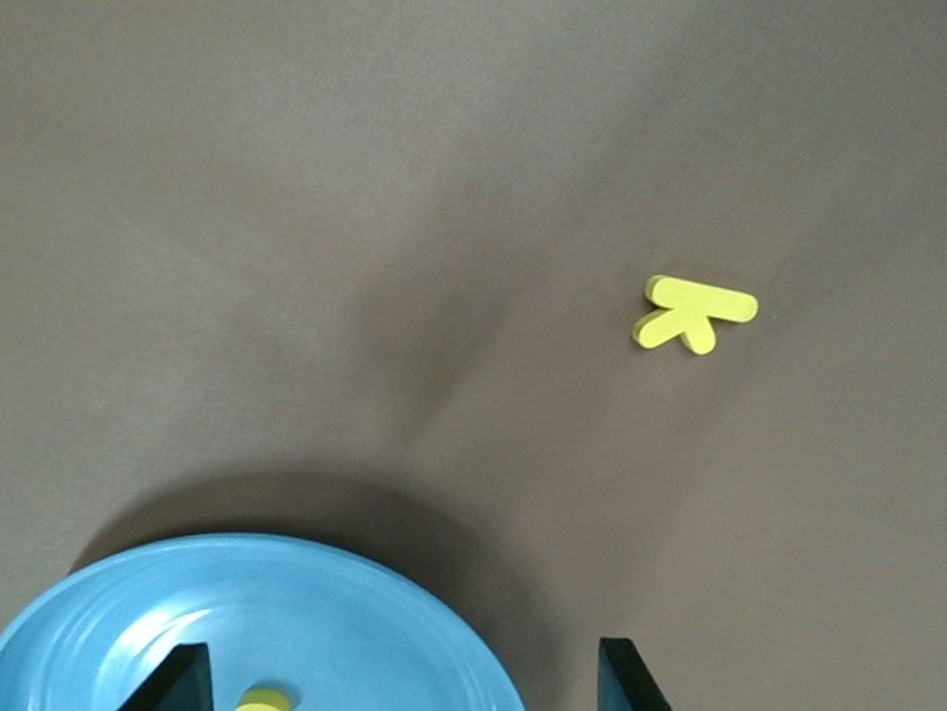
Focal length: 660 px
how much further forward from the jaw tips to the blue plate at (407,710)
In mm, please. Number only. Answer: 73
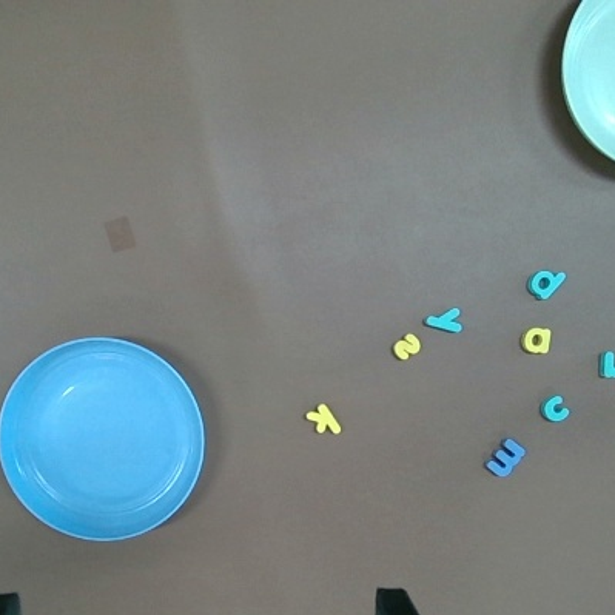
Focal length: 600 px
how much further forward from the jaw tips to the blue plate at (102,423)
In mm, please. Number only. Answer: 424
